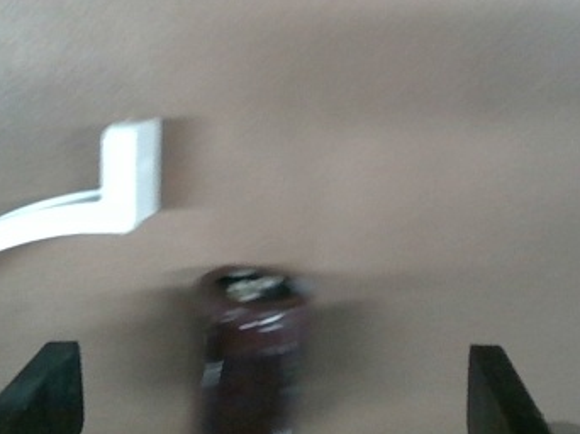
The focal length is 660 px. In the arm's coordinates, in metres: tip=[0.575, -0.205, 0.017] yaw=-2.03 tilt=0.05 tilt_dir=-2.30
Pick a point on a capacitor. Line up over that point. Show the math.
Capacitor: at (250, 399)
Spot straight below the gripper: (274, 381)
Error right in the image ≈ -0.006 m
Error up in the image ≈ -0.002 m
Image right, in the arm's axes = (cos(yaw), sin(yaw)) = (cos(-2.03), sin(-2.03)) = (-0.443, -0.896)
Image up, in the arm's axes = (-sin(yaw), cos(yaw)) = (0.896, -0.443)
Move = error right × image right + error up × image up = -0.006 × (-0.443, -0.896) + (-0.002) × (0.896, -0.443) = (0.001, 0.006) m
New position = tip + move = (0.575, -0.205) + (0.001, 0.006) = (0.576, -0.199) m
Distance to move = √(0.001² + 0.006²) = 0.006 m
Lined up before moving (within 0.02 m)? 0.006 < 0.02, so yes
